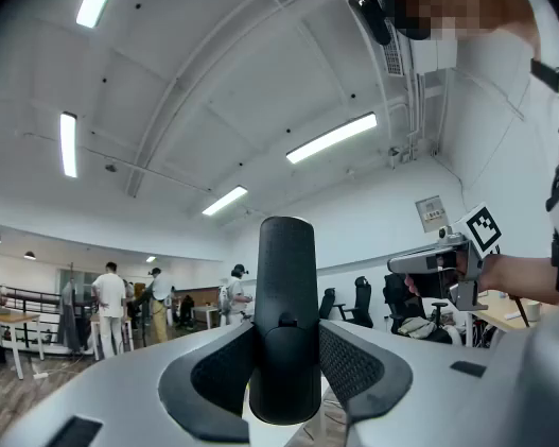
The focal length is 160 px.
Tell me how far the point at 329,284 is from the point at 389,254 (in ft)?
4.12

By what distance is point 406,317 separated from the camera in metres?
1.42

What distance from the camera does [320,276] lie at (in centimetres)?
304.0

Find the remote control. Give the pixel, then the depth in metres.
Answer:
(286, 288), 0.106 metres

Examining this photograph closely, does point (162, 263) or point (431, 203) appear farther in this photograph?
point (162, 263)

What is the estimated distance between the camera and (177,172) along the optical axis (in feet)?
9.40

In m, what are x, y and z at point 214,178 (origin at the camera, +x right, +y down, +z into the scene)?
(-1.320, -0.931, 3.178)

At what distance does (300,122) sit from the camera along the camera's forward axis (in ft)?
7.34

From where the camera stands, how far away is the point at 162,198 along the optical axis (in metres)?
3.40

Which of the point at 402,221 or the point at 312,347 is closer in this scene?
the point at 312,347

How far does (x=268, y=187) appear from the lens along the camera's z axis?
347.2 cm

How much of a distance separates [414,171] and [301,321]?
3.52m

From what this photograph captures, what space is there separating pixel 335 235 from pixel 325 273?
2.593 feet

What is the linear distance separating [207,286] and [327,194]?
4.75 metres

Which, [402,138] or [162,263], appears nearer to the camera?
[402,138]

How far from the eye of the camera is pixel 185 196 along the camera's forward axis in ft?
11.62

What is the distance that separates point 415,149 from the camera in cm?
221.9

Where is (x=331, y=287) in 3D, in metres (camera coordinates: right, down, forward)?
(1.009, 1.224, 2.859)
